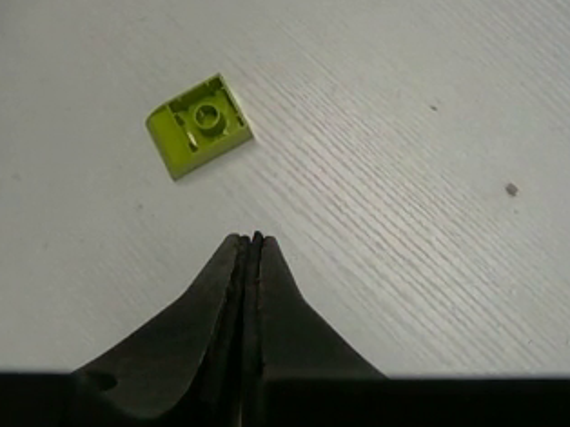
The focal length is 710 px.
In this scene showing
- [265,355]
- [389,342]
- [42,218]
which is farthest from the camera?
[42,218]

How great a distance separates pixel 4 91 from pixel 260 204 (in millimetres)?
156

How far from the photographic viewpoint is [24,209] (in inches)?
14.77

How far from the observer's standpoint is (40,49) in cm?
38.6

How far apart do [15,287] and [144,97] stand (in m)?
0.120

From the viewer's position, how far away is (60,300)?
367 millimetres

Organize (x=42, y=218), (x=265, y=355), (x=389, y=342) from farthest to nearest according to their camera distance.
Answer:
(x=42, y=218) > (x=389, y=342) > (x=265, y=355)

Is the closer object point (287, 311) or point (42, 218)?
point (287, 311)

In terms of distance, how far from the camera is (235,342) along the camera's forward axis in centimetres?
9.7

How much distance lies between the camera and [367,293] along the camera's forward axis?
0.351 m

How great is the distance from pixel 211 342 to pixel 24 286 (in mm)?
306

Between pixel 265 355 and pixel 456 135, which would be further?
pixel 456 135

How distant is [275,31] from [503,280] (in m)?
0.172

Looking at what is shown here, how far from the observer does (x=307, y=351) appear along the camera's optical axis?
3.44 inches

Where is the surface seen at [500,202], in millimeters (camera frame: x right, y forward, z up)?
(106, 350, 6)

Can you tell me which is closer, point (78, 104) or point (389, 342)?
point (389, 342)

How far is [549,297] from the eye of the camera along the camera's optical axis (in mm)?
342

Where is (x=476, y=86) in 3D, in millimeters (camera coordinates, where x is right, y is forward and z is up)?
(97, 359, 65)

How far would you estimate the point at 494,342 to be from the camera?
0.342 m

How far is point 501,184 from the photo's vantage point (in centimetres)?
35.1

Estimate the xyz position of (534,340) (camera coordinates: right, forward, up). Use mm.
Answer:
(118, 341, -60)

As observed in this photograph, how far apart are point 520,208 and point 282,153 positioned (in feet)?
0.397

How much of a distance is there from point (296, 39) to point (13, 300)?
7.90 inches
